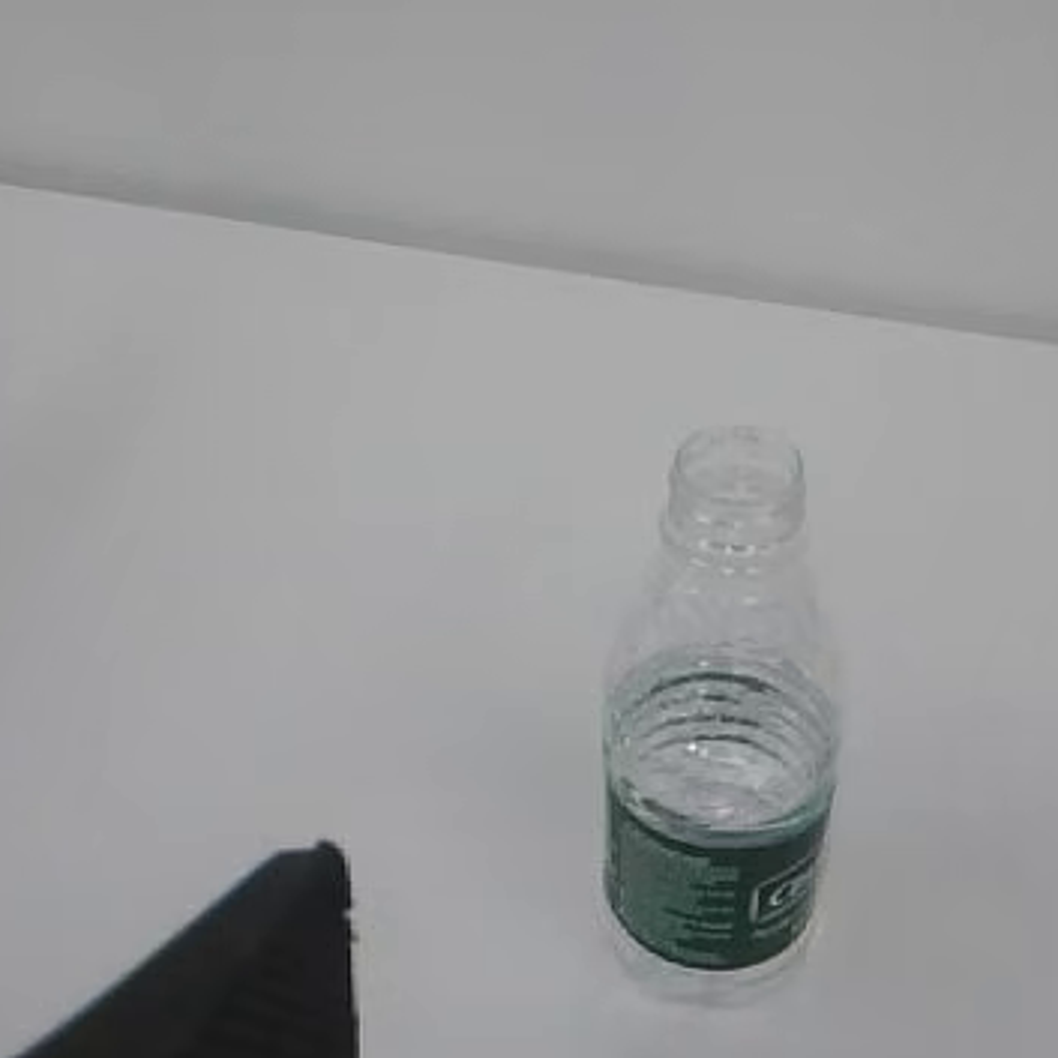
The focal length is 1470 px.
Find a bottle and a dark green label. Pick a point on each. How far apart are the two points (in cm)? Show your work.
Bottle: at (723, 672), depth ≈ 33.8 cm
Dark green label: at (711, 903), depth ≈ 37.0 cm
Offset across the image ≈ 6.0 cm
Depth offset = 37.0 − 33.8 = 3.2 cm
Distance = √(offset across the image² + depth offset²) = √(6.0² + 3.2²) = 6.8 cm
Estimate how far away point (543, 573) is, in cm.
53.2
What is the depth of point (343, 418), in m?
0.589
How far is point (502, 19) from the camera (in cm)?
62.6
